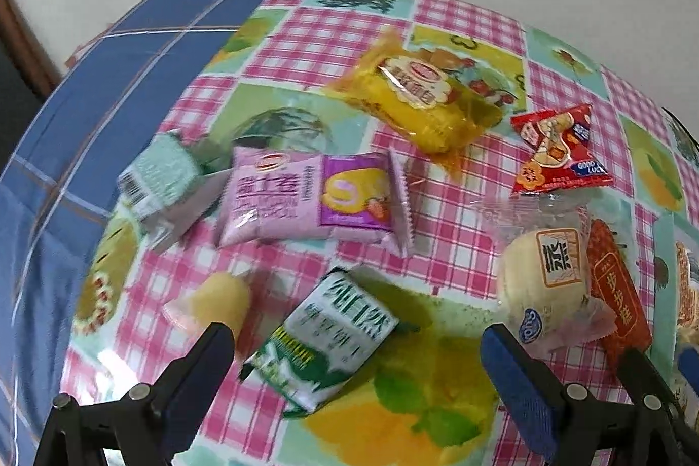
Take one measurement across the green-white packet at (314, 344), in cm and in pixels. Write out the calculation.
Real span ≈ 4.0 cm
Edges: (287, 318), (350, 378)
Span in the image = √((350 - 287)² + (378 - 318)²) = 87 px
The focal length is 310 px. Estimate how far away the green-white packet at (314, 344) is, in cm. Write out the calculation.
Depth = focal length · real span / span in the image = 310 · 4.0 / 87 = 14.3 cm
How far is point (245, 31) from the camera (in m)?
0.253
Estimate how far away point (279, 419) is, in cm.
14.6
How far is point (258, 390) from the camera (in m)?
0.151
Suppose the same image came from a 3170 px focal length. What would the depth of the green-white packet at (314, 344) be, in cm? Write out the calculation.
Depth = focal length · real span / span in the image = 3170 · 4.0 / 87 = 145.7 cm
